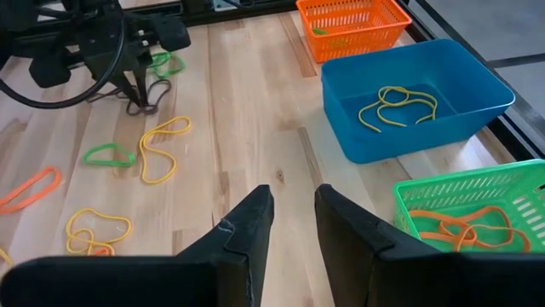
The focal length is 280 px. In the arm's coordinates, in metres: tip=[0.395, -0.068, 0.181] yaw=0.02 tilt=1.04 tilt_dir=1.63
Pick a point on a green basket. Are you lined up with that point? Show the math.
Green basket: at (506, 186)
Going straight down, the gripper lands at: (298, 298)
Offset right in the image ≈ 0.214 m
Offset up in the image ≈ 0.092 m
Image right, in the arm's axes = (cos(yaw), sin(yaw)) = (cos(0.02), sin(0.02)) = (1.000, 0.020)
Image up, in the arm's axes = (-sin(yaw), cos(yaw)) = (-0.020, 1.000)
Move = offset right × image right + offset up × image up = 0.214 × (1.000, 0.020) + 0.092 × (-0.020, 1.000) = (0.212, 0.096) m
Target = tip + move = (0.395, -0.068) + (0.212, 0.096) = (0.607, 0.028) m
Length of the move = √(0.212² + 0.096²) = 0.233 m
Lined up (within 0.02 m)? 0.233 ≥ 0.02, so no
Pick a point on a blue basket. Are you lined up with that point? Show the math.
Blue basket: at (432, 67)
Going straight down, the gripper lands at: (298, 298)
Offset right in the image ≈ 0.205 m
Offset up in the image ≈ 0.279 m
Image right, in the arm's axes = (cos(yaw), sin(yaw)) = (cos(0.02), sin(0.02)) = (1.000, 0.020)
Image up, in the arm's axes = (-sin(yaw), cos(yaw)) = (-0.020, 1.000)
Move = offset right × image right + offset up × image up = 0.205 × (1.000, 0.020) + 0.279 × (-0.020, 1.000) = (0.199, 0.283) m
Target = tip + move = (0.395, -0.068) + (0.199, 0.283) = (0.594, 0.215) m
Length of the move = √(0.199² + 0.283²) = 0.346 m
Lined up (within 0.02 m)? 0.346 ≥ 0.02, so no
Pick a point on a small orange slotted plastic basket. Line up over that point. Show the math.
Small orange slotted plastic basket: at (370, 33)
Going straight down, the gripper lands at: (298, 298)
Offset right in the image ≈ 0.126 m
Offset up in the image ≈ 0.336 m
Image right, in the arm's axes = (cos(yaw), sin(yaw)) = (cos(0.02), sin(0.02)) = (1.000, 0.020)
Image up, in the arm's axes = (-sin(yaw), cos(yaw)) = (-0.020, 1.000)
Move = offset right × image right + offset up × image up = 0.126 × (1.000, 0.020) + 0.336 × (-0.020, 1.000) = (0.119, 0.339) m
Target = tip + move = (0.395, -0.068) + (0.119, 0.339) = (0.514, 0.271) m
Length of the move = √(0.119² + 0.339²) = 0.359 m
Lined up already (within 0.02 m)? 0.359 ≥ 0.02, so no
